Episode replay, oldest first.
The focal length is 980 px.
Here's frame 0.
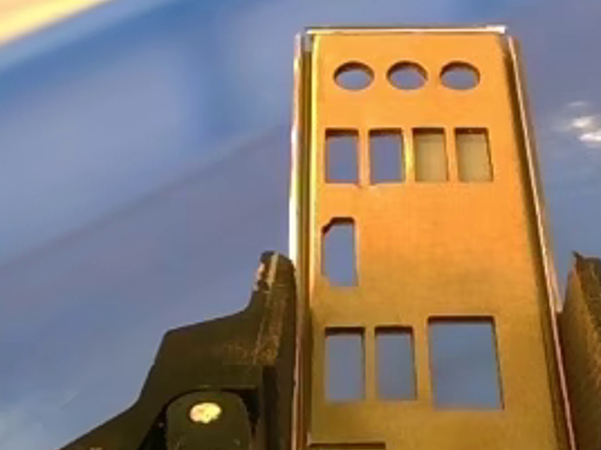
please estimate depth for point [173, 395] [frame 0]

Roughly 125 millimetres.

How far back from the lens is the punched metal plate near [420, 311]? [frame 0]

Close to 160 millimetres.

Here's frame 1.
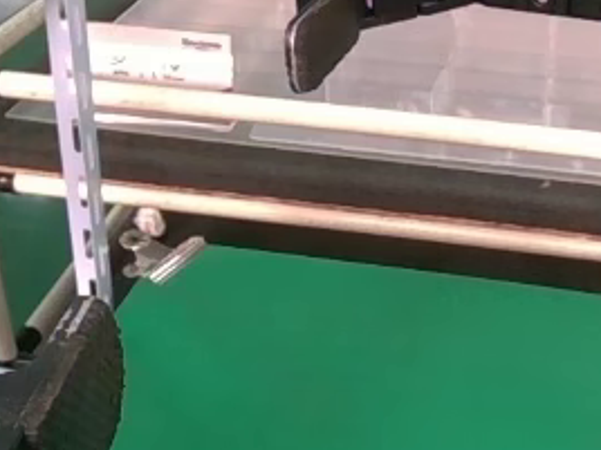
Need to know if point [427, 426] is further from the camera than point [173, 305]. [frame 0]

No.

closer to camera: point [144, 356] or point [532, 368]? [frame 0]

Going with point [532, 368].

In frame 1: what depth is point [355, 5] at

Approximately 304 millimetres.

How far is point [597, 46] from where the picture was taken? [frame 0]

About 408 millimetres from the camera.

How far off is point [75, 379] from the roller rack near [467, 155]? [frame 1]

It's about 907 millimetres.

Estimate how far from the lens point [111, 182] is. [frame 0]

Estimated at 355 millimetres.

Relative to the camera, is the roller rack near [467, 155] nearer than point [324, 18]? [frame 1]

No.

